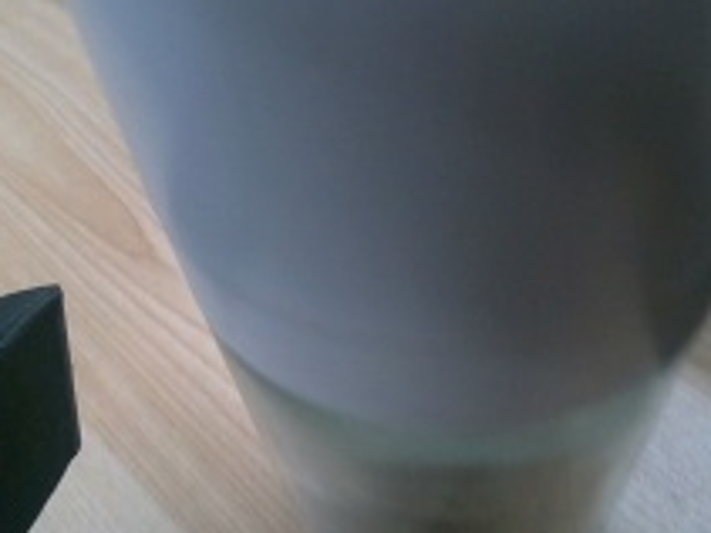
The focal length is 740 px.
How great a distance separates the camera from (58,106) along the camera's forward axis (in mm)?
269

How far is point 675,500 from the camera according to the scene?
6.14 inches

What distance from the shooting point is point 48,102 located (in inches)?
10.62

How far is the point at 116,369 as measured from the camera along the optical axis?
19.2 cm

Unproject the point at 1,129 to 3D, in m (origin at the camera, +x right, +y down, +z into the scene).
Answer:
(-0.128, -0.049, 0.261)

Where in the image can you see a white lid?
(443, 241)

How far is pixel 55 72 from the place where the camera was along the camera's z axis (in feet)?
0.929

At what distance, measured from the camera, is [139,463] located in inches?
6.86

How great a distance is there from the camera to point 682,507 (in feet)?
0.509

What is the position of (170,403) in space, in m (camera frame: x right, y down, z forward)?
(-0.047, 0.034, 0.184)

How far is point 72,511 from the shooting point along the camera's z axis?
0.552 feet
